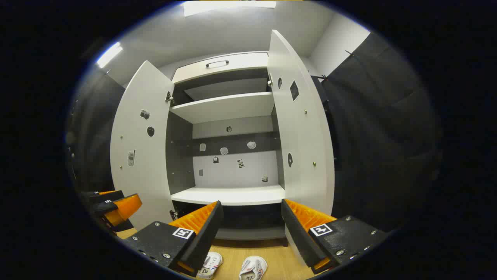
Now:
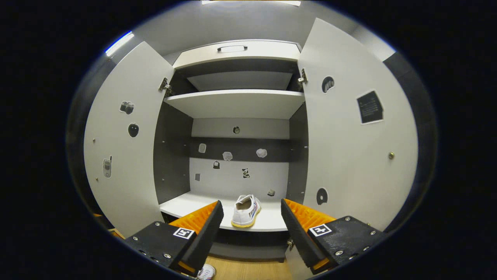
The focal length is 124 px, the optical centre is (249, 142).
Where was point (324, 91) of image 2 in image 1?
[280, 88]
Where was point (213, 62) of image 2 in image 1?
[203, 76]
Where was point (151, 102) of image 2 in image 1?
[161, 110]
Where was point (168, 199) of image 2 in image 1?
[178, 191]
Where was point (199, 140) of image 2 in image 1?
[200, 141]
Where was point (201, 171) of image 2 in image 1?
[203, 167]
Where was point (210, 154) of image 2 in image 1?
[209, 152]
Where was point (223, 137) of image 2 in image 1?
[218, 136]
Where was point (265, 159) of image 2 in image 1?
[255, 150]
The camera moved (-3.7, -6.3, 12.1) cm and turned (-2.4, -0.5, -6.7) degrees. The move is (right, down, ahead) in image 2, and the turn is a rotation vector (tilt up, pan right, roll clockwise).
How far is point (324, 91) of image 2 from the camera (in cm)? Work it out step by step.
Same point in image 1: (280, 88)
Lens distortion: too large to triangulate
Depth by eye ~ 20.0 cm
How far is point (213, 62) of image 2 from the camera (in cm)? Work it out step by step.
Same point in image 1: (203, 76)
Lens distortion: too large to triangulate
Depth by eye ~ 34.2 cm
